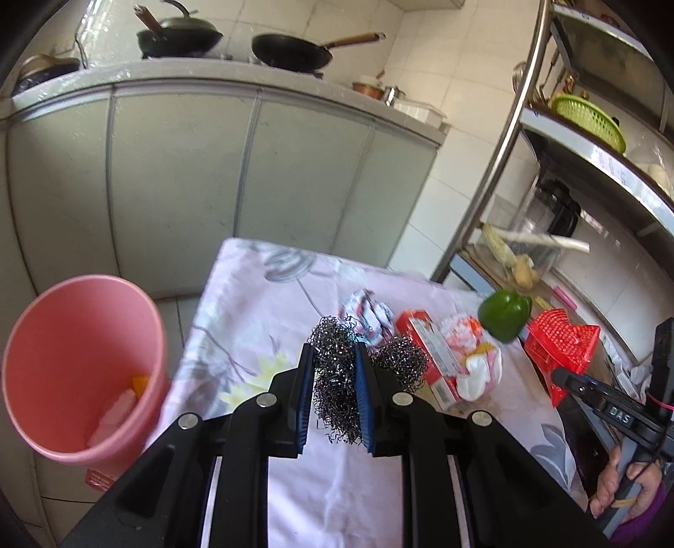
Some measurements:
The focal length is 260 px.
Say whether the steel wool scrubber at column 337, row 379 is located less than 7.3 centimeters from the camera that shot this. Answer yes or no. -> no
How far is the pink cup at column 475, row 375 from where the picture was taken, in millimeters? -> 234 millimeters
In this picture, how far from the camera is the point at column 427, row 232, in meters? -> 1.083 meters
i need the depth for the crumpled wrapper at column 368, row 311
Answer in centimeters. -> 26.9 centimeters
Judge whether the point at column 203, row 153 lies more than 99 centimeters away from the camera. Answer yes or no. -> no
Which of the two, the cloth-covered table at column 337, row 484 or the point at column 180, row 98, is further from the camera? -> the point at column 180, row 98
